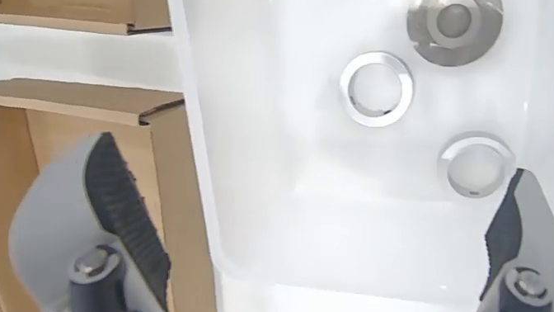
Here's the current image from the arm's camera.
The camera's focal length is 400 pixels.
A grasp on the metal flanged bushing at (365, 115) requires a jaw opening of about 0.048 m.
